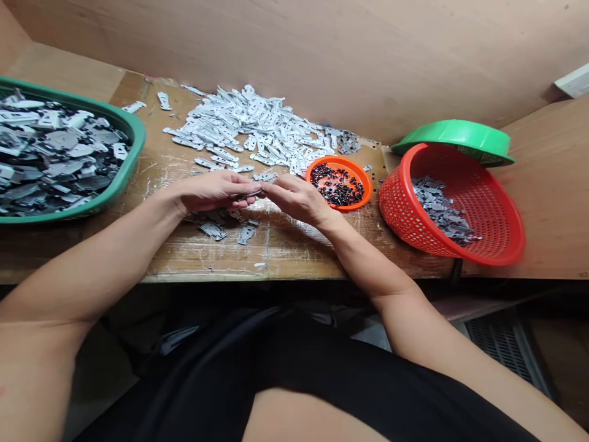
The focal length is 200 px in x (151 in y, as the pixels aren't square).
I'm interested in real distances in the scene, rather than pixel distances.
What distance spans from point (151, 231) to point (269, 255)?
20.3cm

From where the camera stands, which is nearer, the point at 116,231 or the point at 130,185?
the point at 116,231

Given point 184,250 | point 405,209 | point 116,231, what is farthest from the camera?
point 405,209

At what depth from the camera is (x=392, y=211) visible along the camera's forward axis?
1.538ft

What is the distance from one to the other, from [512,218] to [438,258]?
242 mm

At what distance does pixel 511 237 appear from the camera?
522mm

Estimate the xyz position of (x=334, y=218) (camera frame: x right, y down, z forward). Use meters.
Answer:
(0.075, -0.006, 0.364)

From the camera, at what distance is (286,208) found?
334mm

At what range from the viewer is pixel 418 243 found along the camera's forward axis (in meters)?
0.464

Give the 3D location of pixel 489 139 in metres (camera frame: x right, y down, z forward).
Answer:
(0.460, -0.253, 0.471)

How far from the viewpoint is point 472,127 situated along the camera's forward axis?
47.3 centimetres

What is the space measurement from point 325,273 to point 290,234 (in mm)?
132

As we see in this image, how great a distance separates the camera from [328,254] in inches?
16.88

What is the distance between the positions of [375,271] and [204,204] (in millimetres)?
328

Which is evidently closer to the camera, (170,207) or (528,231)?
(170,207)

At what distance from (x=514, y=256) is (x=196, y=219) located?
69.3 centimetres

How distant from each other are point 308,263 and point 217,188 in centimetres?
25.8

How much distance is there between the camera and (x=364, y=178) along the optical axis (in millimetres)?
542

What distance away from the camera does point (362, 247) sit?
14.58 inches

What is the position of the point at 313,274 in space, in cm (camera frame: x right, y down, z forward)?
(3.9, 14.5, 40.3)

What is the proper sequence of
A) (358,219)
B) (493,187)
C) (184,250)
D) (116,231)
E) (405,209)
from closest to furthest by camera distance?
1. (116,231)
2. (184,250)
3. (405,209)
4. (358,219)
5. (493,187)

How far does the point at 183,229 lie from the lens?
350 mm

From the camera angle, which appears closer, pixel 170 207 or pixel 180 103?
pixel 170 207
